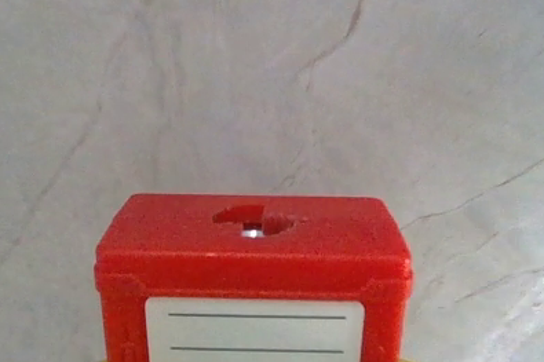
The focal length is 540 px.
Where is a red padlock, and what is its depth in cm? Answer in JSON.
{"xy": [254, 339], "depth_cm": 6.7}
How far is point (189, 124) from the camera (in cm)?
14.5
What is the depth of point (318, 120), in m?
0.144
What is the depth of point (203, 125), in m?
0.145
